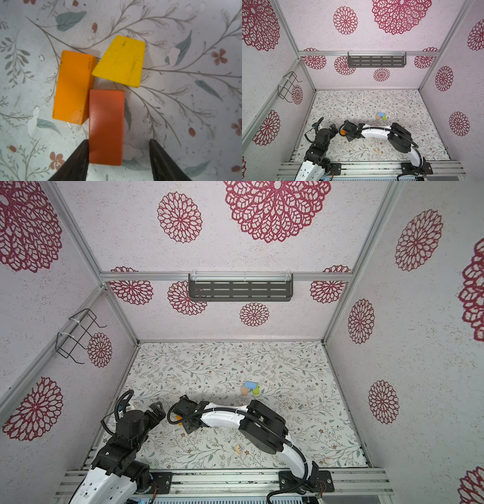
Input: How far does the spot at <150, 172> lie from the point of view of this shot? Roughly is fine. Reply in plain English.
Output: The depth is 10 cm.
Input: i need the depth for the red-orange wooden bar at <106, 125>
Roughly is fine. Reply in plain English.
Output: It's roughly 9 cm from the lens.
Input: I want to know how far the orange wooden bar at <73, 87> is from the camera. Roughly is fine. Reply in plain English.
Output: The depth is 9 cm.
Input: Which one's nearer, the spot at <5, 132> or the spot at <70, 76>? Reply in plain English.
Output: Should be the spot at <70, 76>.
